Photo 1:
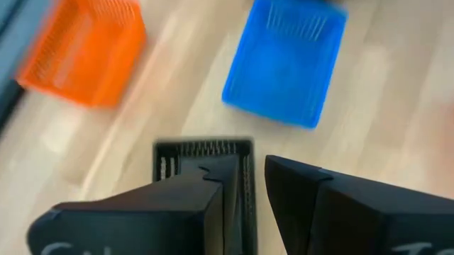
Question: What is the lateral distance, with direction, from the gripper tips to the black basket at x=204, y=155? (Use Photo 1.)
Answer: 45 millimetres to the left

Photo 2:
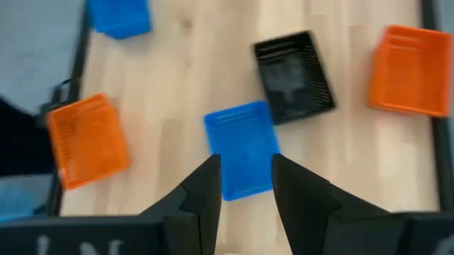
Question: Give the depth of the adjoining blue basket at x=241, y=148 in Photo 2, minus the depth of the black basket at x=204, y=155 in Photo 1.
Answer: 143 millimetres

